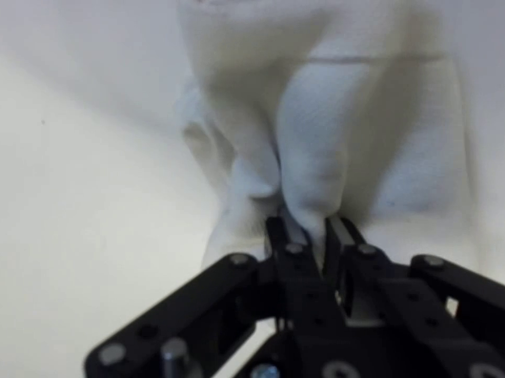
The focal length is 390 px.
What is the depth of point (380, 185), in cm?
16.9
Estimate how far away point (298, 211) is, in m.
0.16
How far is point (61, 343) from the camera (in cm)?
25.6
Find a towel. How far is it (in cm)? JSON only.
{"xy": [320, 103], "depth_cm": 14.6}
